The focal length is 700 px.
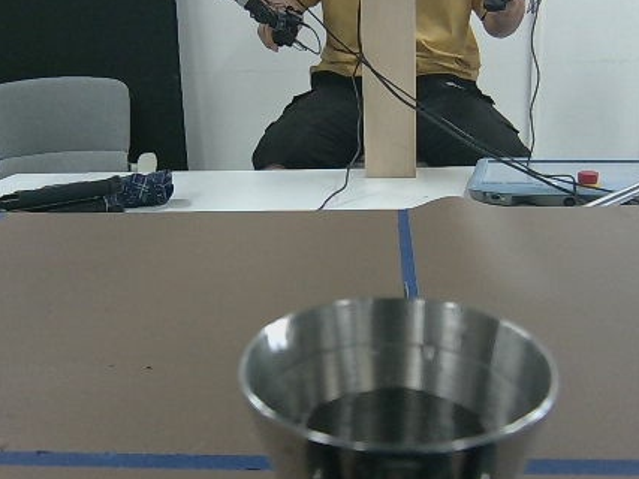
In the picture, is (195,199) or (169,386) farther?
(195,199)

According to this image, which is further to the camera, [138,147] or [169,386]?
[138,147]

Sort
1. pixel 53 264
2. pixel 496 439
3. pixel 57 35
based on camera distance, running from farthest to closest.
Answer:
1. pixel 57 35
2. pixel 53 264
3. pixel 496 439

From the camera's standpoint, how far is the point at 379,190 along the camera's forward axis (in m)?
1.18

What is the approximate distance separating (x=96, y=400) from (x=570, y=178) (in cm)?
87.7

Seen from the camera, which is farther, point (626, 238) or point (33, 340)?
point (626, 238)

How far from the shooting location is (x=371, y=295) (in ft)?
1.54

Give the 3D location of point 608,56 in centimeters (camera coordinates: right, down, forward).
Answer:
(101.9, -64.7, 241.3)

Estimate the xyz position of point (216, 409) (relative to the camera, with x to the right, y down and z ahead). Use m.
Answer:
(-0.050, 0.082, 0.339)

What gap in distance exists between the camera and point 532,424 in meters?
0.20

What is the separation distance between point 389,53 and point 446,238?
70.9 cm

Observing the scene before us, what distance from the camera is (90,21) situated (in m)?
2.30

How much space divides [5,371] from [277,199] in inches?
30.90

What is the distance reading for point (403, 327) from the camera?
10.20 inches

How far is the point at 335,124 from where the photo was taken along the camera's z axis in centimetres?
147.1

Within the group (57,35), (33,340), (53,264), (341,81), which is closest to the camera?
(33,340)

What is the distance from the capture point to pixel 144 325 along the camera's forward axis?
437 millimetres

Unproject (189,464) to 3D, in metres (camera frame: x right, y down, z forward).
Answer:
(-0.055, 0.095, 0.298)

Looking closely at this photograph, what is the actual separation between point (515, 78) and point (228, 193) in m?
1.60

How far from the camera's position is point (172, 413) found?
0.34 m

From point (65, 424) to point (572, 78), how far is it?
2.43m

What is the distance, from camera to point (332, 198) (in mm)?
1138

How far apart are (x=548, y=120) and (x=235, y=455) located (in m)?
2.41
